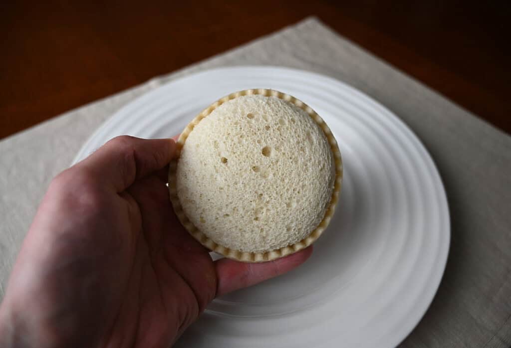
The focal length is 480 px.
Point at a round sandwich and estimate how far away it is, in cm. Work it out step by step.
Pixel: (256, 176)
Edges: (190, 233), (320, 118)
Span in pixels = √((320 - 190)² + (233 - 118)²) = 174 px
True span ≈ 9.9 cm
Distance from the camera = focal length · true span / span in pixels = 480 · 9.9 / 174 = 27.3 cm
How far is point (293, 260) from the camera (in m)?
0.288
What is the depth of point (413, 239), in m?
0.296
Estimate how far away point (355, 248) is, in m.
0.303
